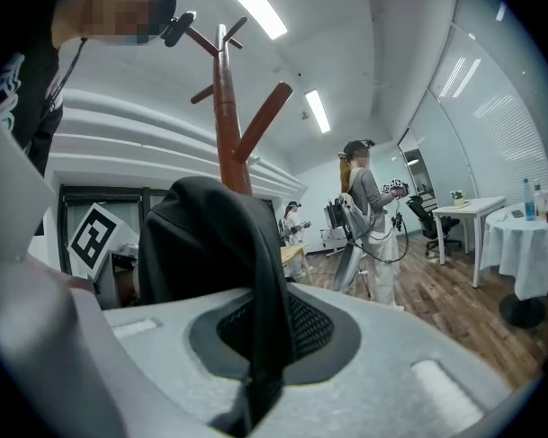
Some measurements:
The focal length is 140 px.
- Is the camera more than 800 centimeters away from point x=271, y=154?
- no
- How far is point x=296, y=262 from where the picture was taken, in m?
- I'd estimate 2.418 meters.
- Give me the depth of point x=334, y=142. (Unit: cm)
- I'd estimate 359.2 centimeters.
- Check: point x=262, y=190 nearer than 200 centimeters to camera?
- no
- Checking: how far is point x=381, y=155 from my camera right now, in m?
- The depth is 2.911 meters.
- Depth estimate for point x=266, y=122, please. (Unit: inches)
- 4.8 inches from the camera.
